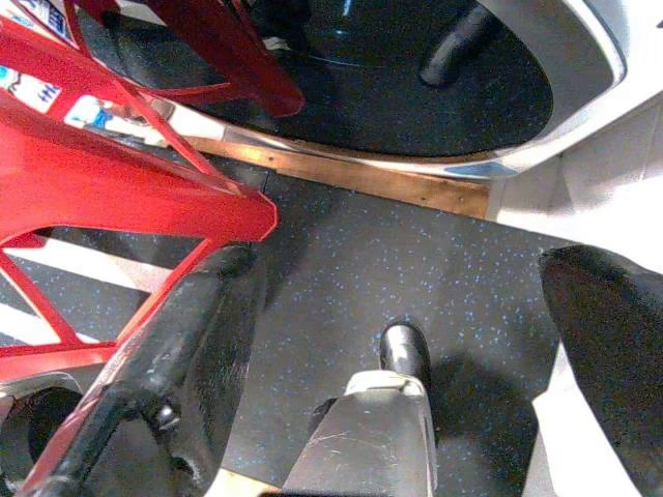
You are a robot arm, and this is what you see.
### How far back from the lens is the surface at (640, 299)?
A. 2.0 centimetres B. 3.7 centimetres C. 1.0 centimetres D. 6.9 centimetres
D

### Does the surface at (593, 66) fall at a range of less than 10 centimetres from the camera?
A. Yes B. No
B

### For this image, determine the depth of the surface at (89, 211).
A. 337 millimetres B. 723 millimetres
A

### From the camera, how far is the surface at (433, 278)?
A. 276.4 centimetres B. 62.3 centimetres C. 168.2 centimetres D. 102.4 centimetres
B

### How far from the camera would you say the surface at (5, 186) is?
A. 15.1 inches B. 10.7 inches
B

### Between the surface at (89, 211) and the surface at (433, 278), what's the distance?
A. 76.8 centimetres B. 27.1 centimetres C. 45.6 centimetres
C

